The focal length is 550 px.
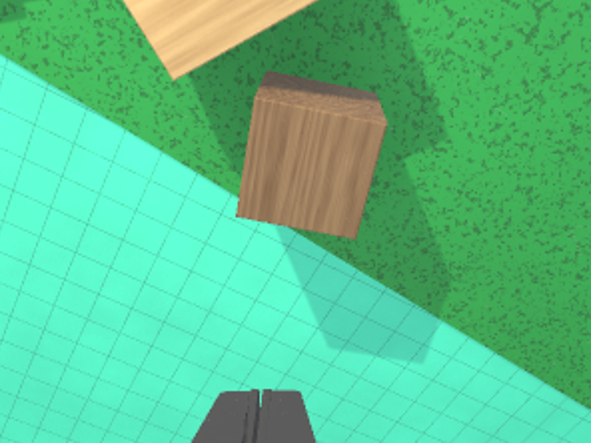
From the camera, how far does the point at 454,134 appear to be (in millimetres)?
228

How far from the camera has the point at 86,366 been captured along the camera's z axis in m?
0.295

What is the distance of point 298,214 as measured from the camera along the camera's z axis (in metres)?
0.198

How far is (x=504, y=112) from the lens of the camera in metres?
0.222

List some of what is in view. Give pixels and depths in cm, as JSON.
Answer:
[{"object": "block", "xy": [310, 154], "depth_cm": 18.7}]
